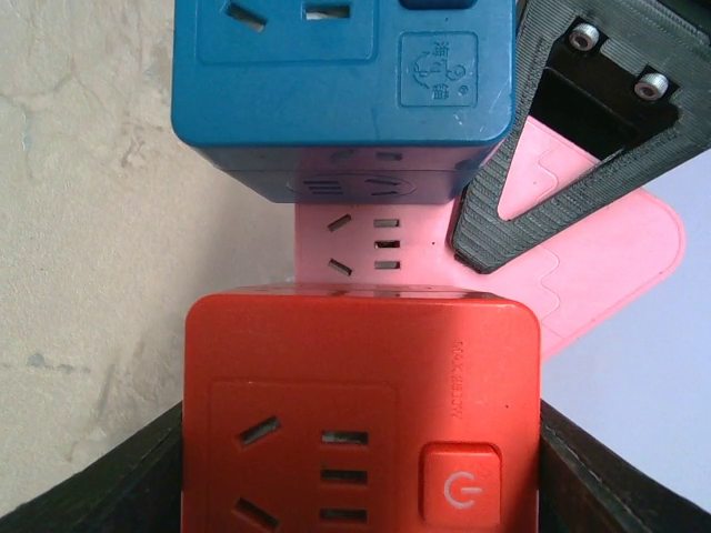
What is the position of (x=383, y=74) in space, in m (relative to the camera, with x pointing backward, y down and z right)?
(-0.070, -0.031, 0.005)

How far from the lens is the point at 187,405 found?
0.230ft

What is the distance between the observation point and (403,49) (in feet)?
0.227

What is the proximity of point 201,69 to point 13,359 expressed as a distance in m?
0.177

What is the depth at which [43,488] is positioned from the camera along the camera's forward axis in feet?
0.616

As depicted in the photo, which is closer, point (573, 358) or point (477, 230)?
point (477, 230)

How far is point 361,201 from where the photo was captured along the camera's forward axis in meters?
0.123

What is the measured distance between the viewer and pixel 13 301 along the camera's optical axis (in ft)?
0.598

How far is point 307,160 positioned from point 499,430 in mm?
57

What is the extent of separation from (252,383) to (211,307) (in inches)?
0.55

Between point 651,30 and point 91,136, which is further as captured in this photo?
point 91,136

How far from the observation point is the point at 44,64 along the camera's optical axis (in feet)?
0.633

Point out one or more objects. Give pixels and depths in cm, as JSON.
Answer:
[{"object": "pink block", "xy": [383, 239], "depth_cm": 12.8}, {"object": "blue cube adapter", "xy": [344, 78], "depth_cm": 7.1}, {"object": "red cube adapter", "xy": [360, 412], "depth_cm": 6.8}]

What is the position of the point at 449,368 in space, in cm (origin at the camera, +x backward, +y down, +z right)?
(-6.7, 1.6, 1.5)

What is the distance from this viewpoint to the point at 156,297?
8.87 inches

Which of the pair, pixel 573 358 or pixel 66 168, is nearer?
pixel 66 168

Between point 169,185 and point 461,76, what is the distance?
201 millimetres

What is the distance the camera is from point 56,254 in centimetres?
19.4
